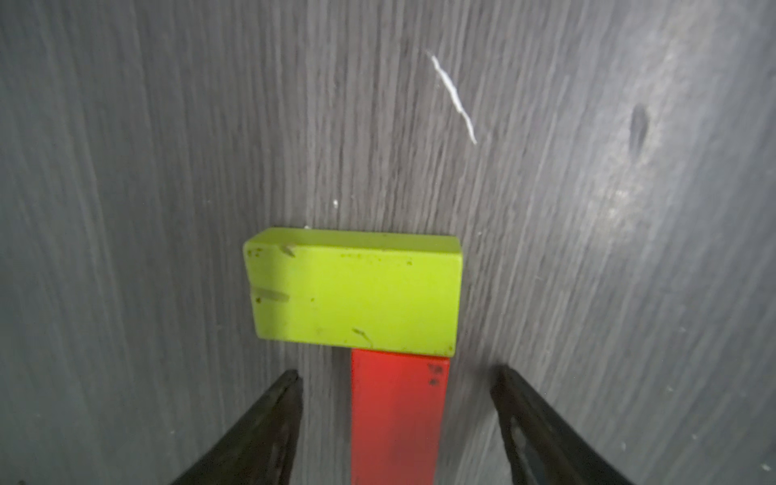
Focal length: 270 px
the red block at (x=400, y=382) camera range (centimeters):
8.2
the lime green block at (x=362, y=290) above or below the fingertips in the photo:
above
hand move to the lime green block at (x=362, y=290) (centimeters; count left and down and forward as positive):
[0.9, -4.2, -0.3]
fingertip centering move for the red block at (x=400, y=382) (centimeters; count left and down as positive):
[-0.2, -1.3]
